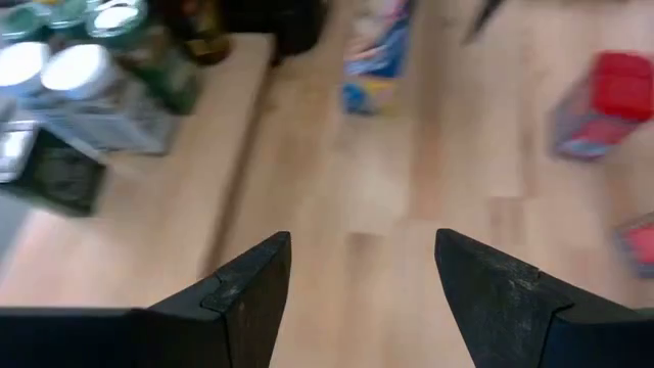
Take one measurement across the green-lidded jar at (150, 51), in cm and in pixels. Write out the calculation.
Actual size: about 4.8 cm
Edges: (132, 71), (169, 32)
Apparent size = sqrt((169 - 132)^2 + (71 - 32)^2) = 54 px
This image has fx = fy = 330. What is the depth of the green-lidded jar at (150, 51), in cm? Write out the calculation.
Depth = focal length * actual size / apparent size = 330 * 4.8 / 54 = 29.3 cm
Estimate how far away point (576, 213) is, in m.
0.311
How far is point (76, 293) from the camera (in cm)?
28.7
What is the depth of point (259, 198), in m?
0.353
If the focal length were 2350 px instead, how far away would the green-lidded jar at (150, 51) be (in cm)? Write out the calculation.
Depth = focal length * actual size / apparent size = 2350 * 4.8 / 54 = 208.9 cm
